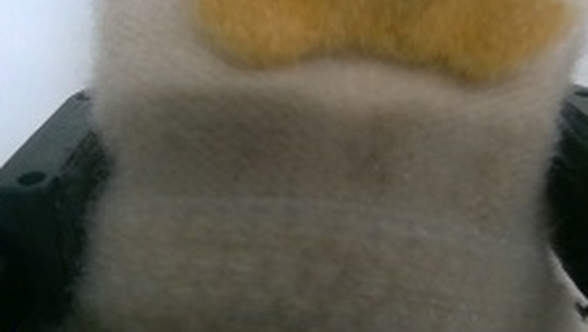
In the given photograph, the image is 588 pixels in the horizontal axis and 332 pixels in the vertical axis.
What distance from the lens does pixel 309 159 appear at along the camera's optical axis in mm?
66

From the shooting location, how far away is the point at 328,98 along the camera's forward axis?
0.066 metres

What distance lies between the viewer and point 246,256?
0.065 m

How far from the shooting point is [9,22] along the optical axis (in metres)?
0.125

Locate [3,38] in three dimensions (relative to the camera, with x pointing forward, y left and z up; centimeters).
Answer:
(12.6, 6.5, 2.9)

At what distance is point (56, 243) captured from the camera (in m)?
0.071

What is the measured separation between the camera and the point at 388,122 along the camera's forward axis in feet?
0.217

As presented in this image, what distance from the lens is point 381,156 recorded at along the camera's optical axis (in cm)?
6.6

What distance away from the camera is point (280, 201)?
66 mm

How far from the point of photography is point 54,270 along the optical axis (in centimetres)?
7.2
